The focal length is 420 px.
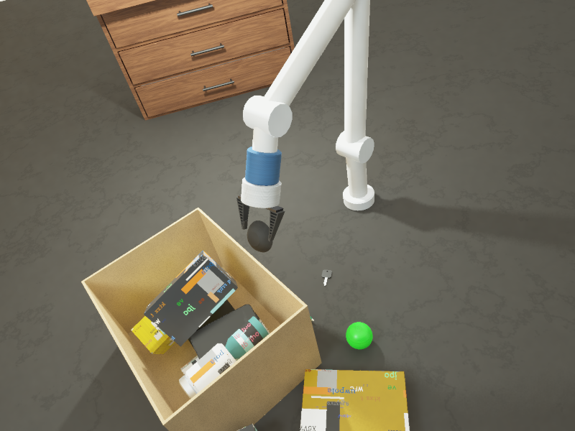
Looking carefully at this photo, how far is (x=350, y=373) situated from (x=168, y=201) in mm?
852

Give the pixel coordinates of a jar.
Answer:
(206, 370)

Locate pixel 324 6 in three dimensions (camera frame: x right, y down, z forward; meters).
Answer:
(0.074, -0.421, 0.846)

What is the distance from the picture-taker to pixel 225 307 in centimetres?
101.4

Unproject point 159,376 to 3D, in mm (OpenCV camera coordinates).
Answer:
(-290, 364, 951)

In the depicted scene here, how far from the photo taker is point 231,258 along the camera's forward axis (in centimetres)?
101.1

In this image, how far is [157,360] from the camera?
0.983 m

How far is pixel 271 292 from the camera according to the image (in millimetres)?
892

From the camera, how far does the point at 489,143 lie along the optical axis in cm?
133.6

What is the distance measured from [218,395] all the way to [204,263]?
10.43 inches

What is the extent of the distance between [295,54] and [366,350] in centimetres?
63.9

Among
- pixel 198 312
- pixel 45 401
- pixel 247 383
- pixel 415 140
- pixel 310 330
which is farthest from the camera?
pixel 415 140

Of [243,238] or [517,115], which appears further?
[517,115]

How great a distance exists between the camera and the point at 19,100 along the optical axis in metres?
2.275

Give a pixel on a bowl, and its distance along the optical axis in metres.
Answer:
(259, 236), 0.940 metres

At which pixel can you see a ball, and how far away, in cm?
(359, 335), 88.3 cm

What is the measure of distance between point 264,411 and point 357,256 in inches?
17.71

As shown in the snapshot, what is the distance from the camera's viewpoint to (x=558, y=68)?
1574mm

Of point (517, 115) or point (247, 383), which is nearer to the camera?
point (247, 383)

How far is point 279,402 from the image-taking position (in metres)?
0.866

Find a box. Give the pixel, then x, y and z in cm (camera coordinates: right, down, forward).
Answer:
(190, 298), at (-20.0, 17.1, 87.0)
